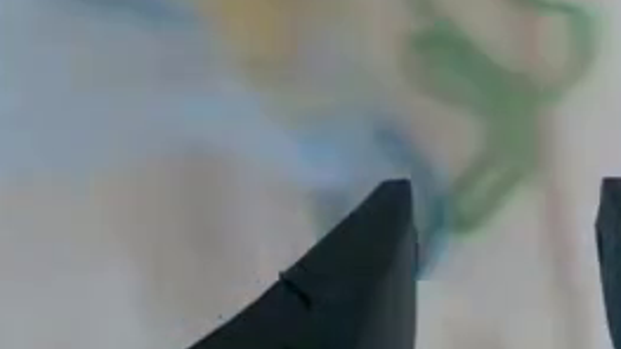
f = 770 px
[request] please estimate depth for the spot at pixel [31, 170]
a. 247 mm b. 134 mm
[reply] a
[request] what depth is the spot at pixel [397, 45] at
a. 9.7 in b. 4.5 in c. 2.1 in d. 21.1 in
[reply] a
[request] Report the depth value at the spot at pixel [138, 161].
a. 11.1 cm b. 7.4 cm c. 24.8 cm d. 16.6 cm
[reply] c
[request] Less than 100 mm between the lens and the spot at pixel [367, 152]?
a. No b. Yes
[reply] a
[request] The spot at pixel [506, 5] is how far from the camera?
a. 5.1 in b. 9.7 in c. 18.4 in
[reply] b
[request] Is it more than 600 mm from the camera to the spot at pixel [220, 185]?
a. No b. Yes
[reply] a
